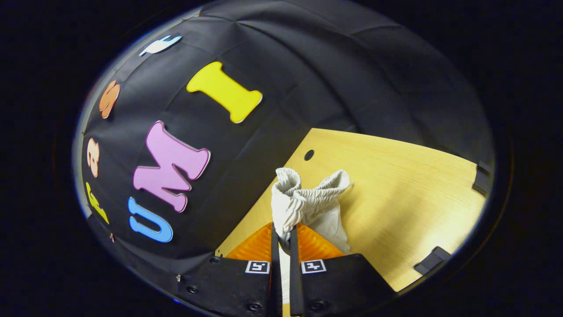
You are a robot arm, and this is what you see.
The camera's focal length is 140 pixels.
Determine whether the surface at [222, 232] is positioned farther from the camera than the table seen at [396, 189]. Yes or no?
yes
